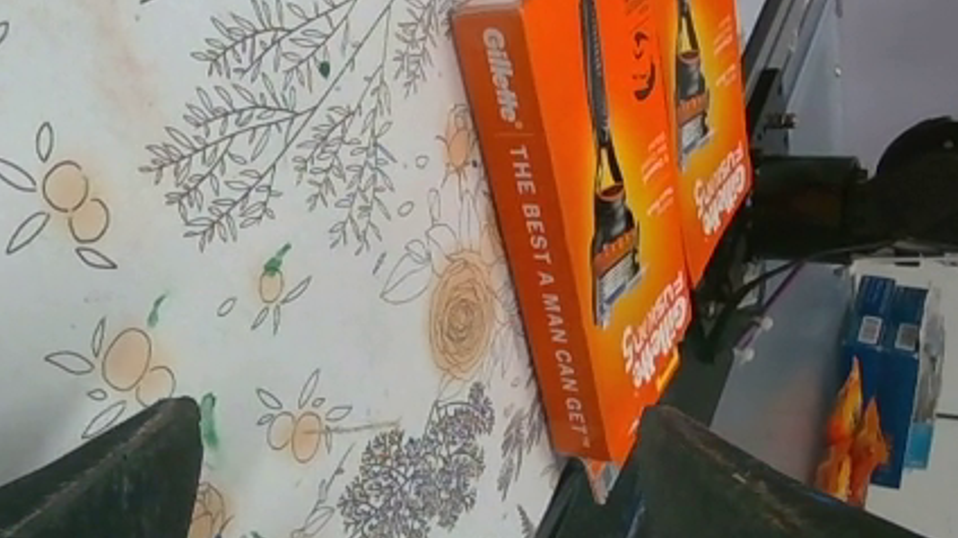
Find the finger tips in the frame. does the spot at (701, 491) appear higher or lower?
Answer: The spot at (701, 491) is lower in the frame.
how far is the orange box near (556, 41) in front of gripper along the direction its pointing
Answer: 154 millimetres.
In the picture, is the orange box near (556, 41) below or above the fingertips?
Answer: In the picture, the orange box near (556, 41) is above the fingertips.
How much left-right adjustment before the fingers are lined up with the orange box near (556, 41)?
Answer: I'd say 40 millimetres to the right.
